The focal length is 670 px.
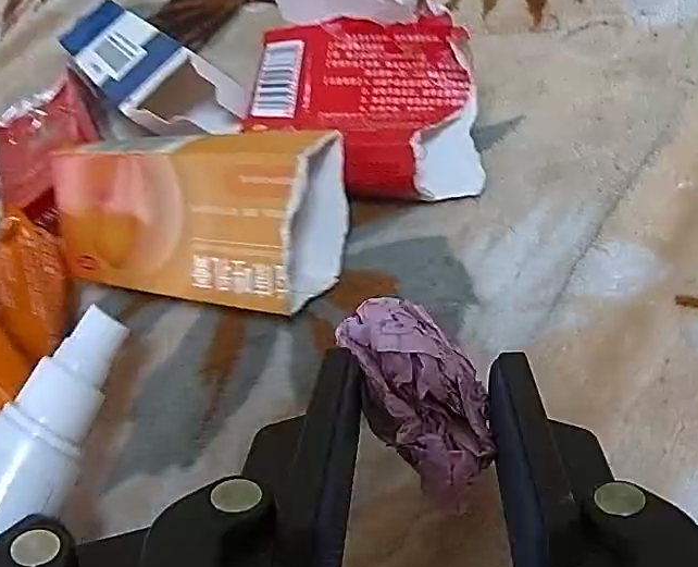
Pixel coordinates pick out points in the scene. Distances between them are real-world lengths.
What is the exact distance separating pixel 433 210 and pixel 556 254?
0.140 feet

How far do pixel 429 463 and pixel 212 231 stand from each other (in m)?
0.106

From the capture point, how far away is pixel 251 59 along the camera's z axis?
0.909ft

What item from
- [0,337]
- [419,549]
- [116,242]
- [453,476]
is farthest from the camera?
[116,242]

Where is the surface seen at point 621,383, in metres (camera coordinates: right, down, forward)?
(0.065, 0.026, 0.152)

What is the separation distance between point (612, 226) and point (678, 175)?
2.4cm

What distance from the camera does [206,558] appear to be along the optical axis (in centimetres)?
7.2

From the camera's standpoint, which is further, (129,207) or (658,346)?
(129,207)

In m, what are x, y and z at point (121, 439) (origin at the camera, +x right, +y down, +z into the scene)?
(-0.074, 0.051, 0.204)

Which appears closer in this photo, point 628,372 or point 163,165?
point 628,372

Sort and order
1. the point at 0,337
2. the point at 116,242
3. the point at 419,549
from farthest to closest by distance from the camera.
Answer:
the point at 116,242
the point at 0,337
the point at 419,549

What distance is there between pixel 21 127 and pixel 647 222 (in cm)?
27.1

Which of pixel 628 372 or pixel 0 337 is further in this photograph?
pixel 0 337

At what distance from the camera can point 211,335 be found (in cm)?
21.2

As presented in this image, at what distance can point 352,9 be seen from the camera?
219 mm

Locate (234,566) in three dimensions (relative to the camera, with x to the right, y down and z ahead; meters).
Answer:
(-0.015, 0.035, 0.077)

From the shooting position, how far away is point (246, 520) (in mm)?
80

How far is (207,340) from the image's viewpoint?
21.1 centimetres

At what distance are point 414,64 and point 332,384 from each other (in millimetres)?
141

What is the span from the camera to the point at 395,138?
0.648 ft

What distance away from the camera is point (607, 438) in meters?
0.148

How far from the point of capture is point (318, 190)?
0.624 ft

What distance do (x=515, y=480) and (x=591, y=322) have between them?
0.081 metres
